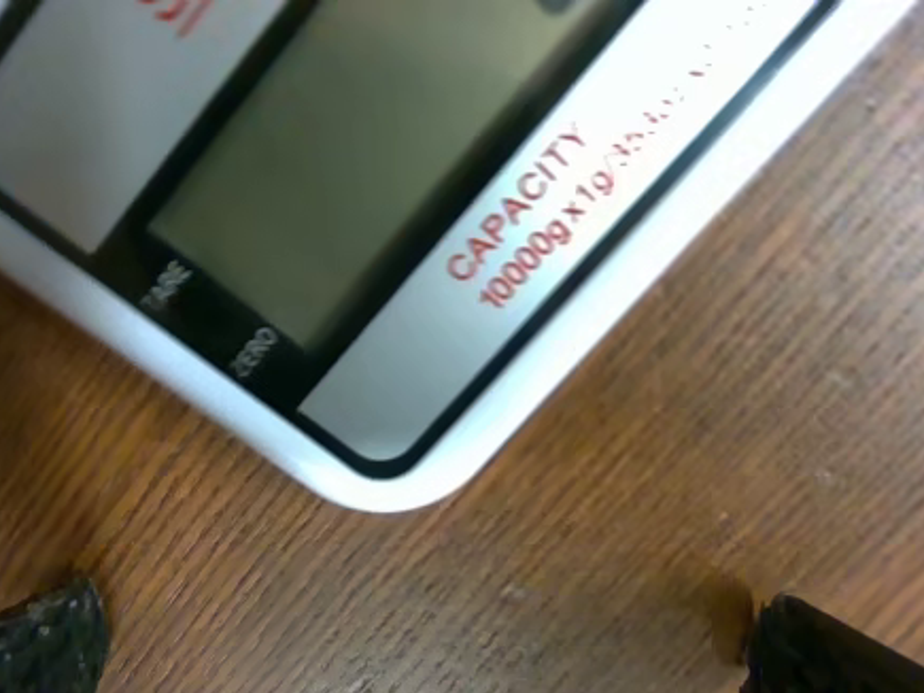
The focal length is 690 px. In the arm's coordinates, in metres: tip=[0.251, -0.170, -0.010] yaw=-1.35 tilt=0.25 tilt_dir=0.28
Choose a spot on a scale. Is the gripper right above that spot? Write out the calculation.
Scale: pixel (347, 200)
Where the gripper would land: (435, 613)
Error right in the image ≈ -0.009 m
Error up in the image ≈ 0.056 m
Image right, in the arm's axes = (cos(yaw), sin(yaw)) = (cos(-1.35), sin(-1.35)) = (0.219, -0.976)
Image up, in the arm's axes = (-sin(yaw), cos(yaw)) = (0.976, 0.219)
Move = error right × image right + error up × image up = -0.009 × (0.219, -0.976) + 0.056 × (0.976, 0.219) = (0.053, 0.021) m
Goal = tip + move = (0.251, -0.170) + (0.053, 0.021) = (0.304, -0.149) m
Distance to move = √(0.053² + 0.021²) = 0.057 m
Lined up (within 0.02 m)? 0.057 ≥ 0.02, so no
